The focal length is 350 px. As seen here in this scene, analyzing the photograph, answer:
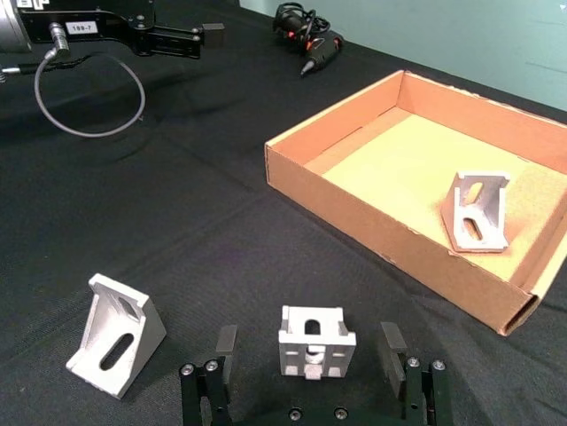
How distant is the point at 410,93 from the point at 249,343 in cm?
31.2

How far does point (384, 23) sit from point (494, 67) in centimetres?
26.3

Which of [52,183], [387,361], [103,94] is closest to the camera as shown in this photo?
[387,361]

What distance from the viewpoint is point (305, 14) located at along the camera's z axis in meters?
0.503

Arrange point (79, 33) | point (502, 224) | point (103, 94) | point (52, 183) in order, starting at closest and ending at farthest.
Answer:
point (502, 224) → point (79, 33) → point (52, 183) → point (103, 94)

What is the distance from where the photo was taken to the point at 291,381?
0.602 feet

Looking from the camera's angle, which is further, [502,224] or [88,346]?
[502,224]

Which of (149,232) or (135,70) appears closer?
(149,232)

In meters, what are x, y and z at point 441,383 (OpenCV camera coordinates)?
(0.057, 0.062, 0.125)

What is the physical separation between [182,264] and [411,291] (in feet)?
0.498

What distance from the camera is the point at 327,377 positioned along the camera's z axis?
185 mm

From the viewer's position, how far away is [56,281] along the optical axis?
22.8 centimetres

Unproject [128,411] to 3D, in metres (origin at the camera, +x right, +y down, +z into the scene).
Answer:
(-0.078, 0.099, 0.173)

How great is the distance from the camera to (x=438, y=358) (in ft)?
0.629

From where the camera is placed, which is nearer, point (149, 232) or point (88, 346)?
point (88, 346)

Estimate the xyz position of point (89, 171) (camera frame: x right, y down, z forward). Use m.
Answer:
(-0.173, -0.038, 0.310)

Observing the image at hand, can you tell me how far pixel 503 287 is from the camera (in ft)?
0.597

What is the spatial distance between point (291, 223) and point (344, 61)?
32.6 cm

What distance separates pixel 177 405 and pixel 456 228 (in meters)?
0.207

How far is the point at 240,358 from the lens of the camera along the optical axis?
0.630ft

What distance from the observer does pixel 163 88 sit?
1.397ft

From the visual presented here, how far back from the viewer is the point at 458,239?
241 mm

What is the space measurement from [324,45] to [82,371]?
17.95 inches
